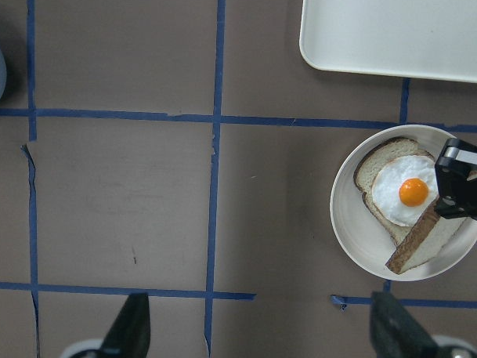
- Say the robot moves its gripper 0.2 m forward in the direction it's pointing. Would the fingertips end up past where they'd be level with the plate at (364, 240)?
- No.
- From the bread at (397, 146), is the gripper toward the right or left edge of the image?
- Left.
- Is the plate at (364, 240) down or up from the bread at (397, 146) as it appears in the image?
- Down.
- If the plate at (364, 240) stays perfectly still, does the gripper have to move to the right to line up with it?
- Yes.
